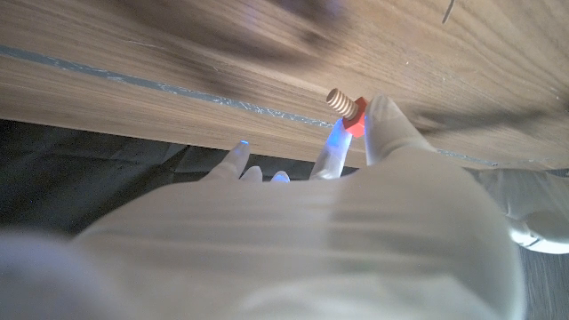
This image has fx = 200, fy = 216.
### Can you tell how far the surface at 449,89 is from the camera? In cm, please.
21.1 cm from the camera.

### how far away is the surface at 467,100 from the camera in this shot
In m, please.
The depth is 0.231 m.

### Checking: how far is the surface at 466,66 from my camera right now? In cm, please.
The surface at 466,66 sits about 17.6 cm away.

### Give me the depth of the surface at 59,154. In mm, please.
Roughly 366 mm from the viewpoint.

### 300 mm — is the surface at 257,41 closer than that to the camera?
yes

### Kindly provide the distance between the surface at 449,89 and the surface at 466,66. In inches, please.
Straight line: 1.5 in.

